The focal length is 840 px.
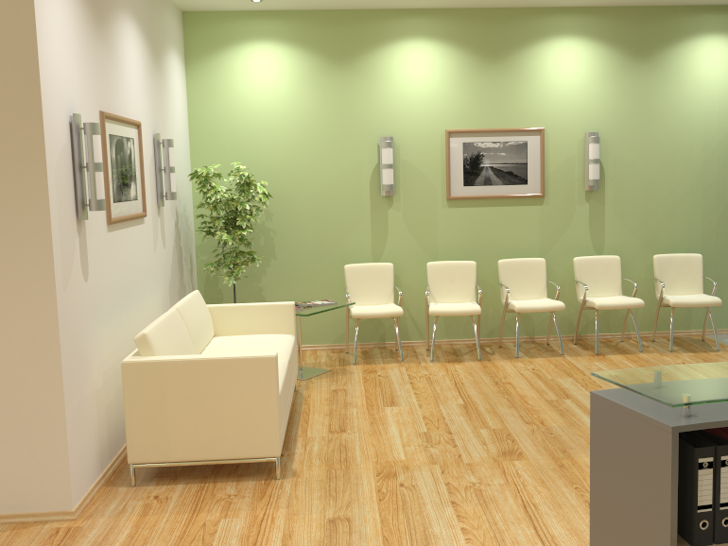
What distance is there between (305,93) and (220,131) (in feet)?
3.00

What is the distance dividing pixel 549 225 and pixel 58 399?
5.48 metres

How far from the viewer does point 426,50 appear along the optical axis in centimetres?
823

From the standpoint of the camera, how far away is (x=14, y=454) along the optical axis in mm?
4390

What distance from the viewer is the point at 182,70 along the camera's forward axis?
26.4 ft

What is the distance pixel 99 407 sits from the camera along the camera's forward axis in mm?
4979

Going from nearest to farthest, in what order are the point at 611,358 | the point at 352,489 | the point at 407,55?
the point at 352,489
the point at 611,358
the point at 407,55

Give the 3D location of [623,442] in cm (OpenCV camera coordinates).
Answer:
(74, 49, 238)

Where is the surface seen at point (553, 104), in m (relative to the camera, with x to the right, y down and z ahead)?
(1.90, -1.69, 8.32)

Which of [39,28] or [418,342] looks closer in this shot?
[39,28]

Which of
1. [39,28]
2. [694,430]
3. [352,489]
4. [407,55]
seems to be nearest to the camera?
[694,430]

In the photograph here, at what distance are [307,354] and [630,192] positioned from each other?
144 inches

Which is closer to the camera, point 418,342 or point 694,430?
point 694,430

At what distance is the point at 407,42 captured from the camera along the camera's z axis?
323 inches

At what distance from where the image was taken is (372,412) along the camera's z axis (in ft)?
20.4

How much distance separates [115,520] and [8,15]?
258 cm

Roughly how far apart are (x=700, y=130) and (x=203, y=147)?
4.99 m

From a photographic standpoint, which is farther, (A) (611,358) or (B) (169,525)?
(A) (611,358)

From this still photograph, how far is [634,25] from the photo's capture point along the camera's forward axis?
8.26m

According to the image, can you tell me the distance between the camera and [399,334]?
7916 millimetres

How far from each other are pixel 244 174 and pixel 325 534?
14.1 feet

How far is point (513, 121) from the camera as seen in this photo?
8334 millimetres

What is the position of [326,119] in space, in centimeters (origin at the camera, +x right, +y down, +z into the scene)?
(-37, -151, 828)
